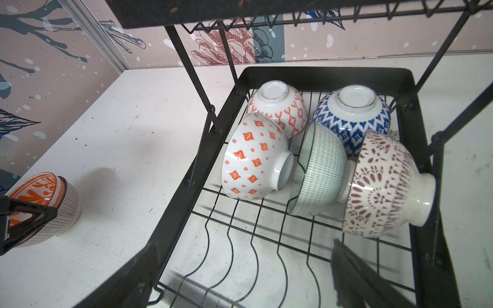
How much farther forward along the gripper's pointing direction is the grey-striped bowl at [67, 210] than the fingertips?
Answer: About 15.9 cm
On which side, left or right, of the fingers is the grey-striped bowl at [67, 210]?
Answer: Left
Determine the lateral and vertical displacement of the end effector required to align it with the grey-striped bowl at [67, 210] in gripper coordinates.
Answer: Left 30.9 cm, down 13.0 cm
